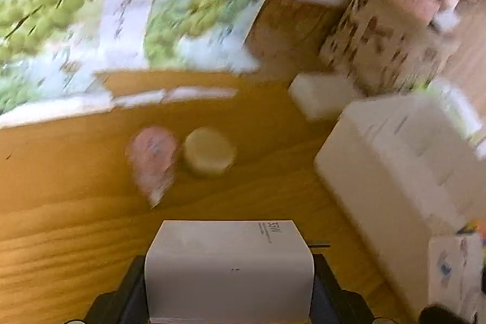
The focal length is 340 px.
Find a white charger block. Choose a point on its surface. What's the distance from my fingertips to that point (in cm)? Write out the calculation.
Where the fingertips would meet: pixel (225, 263), depth ≈ 13.1 cm
White charger block: pixel (205, 270), depth ≈ 9.6 cm
Forward = object depth - fingertip depth = 9.6 - 13.1 = -3.5 cm
Right of the fingertips ≈ -0.6 cm
Down from the fingertips ≈ -0.7 cm
Distance = √(forward² + right² + down²) = √((-3.5)² + (-0.6)² + (-0.7)²) = 3.6 cm
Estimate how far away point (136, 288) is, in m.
0.09
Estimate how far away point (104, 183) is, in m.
0.29
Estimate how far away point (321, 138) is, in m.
0.42
